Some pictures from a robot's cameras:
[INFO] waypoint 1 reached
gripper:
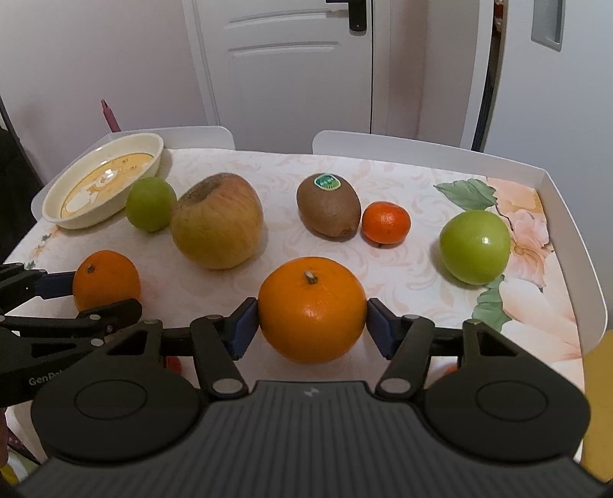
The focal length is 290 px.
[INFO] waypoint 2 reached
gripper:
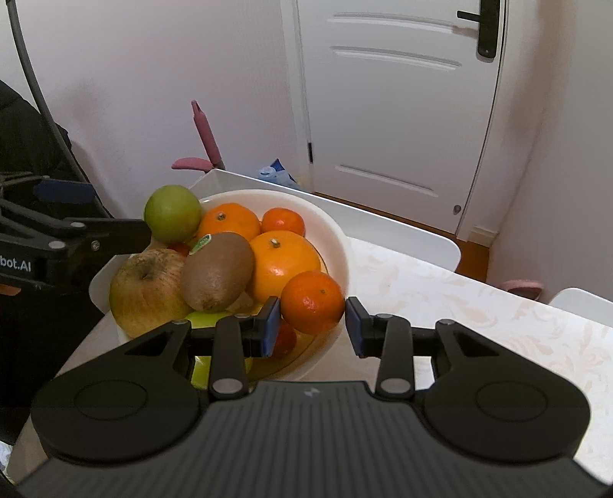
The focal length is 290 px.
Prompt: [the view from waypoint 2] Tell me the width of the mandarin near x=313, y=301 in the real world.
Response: 3.2 cm

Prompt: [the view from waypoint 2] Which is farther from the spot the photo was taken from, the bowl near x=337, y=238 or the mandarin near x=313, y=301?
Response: The bowl

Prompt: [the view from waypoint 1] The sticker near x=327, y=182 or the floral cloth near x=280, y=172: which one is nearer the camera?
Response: The sticker

